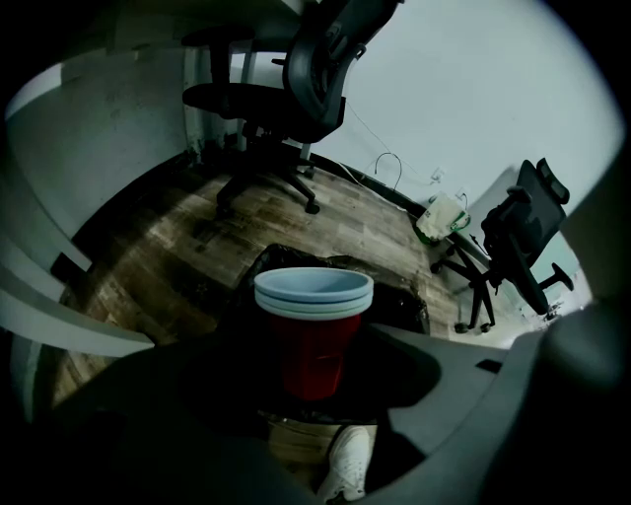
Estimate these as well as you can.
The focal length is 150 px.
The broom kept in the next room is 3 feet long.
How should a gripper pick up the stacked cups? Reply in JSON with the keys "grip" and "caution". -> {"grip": "Hold the stack gently around its sides", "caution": "Avoid squeezing hard, and keep the stack upright so the cups stay together"}
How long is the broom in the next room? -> The broom is 3 feet long.
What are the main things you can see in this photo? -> Stacked cups, office chairs, a black-lined bin, a white shoe
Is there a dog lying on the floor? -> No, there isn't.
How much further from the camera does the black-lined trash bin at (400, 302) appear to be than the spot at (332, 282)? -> 10.0 centimetres
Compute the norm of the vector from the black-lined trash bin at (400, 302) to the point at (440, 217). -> 90.8 centimetres
